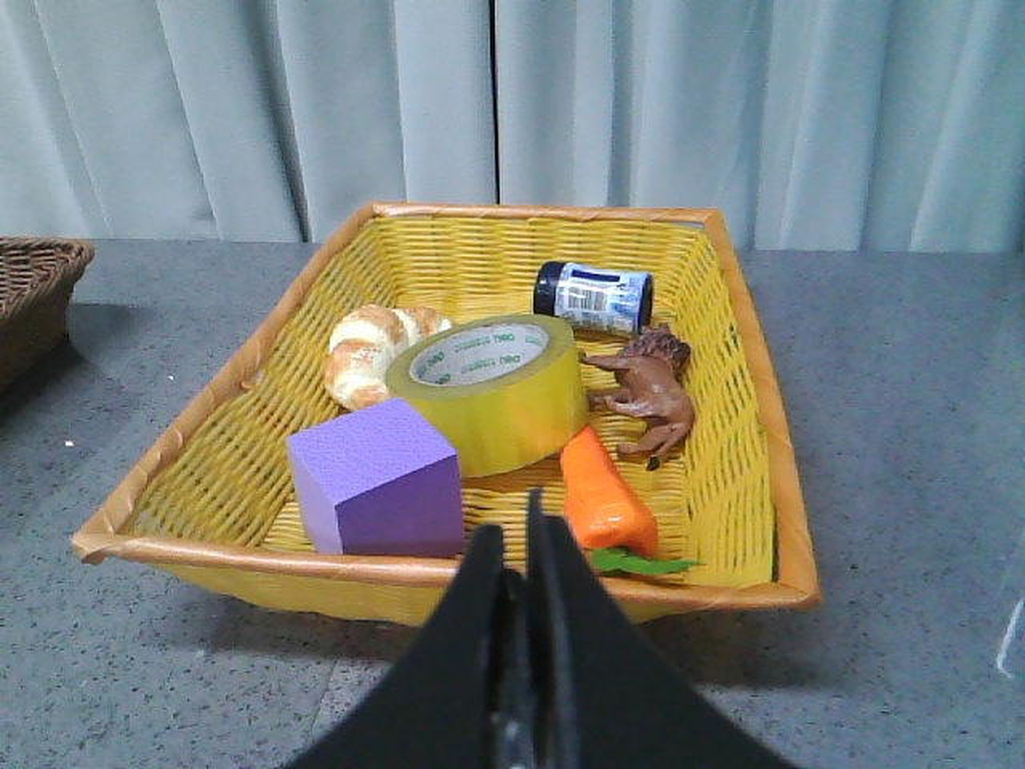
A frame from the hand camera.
Q1. A list of the two items meant to run from right to left was accidentally written left to right. Which item heads that mistaken list, the purple block seen at (377,476) or the carrot?
A1. The purple block

Q2. Turn this photo 90° to the right: does the brown toy animal end up below or above the croissant?
A2. Below

Q3. Measuring each object's horizontal distance from the right edge of the image, which is closer, the brown toy animal or the croissant?
A3. The brown toy animal

Q4. Were the wrist camera rolled upside down about its lens axis, would the purple block seen at (377,476) show up to the left or right of the carrot?
A4. Right

